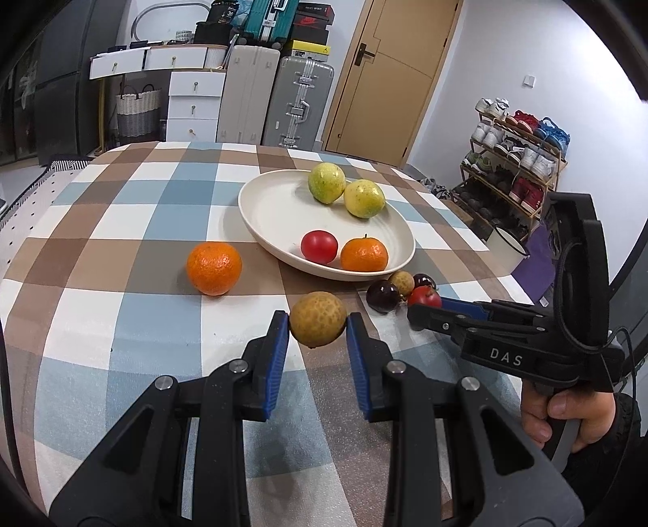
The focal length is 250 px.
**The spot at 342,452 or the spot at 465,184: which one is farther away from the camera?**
The spot at 465,184 is the farther one.

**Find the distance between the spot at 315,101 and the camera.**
Depth: 154.5 cm.

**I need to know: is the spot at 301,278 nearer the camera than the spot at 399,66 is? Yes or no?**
Yes

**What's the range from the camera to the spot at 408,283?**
The depth is 25.2 cm.

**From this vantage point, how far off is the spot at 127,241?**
22.1 cm.

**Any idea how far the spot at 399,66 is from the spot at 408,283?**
roughly 266.5 cm

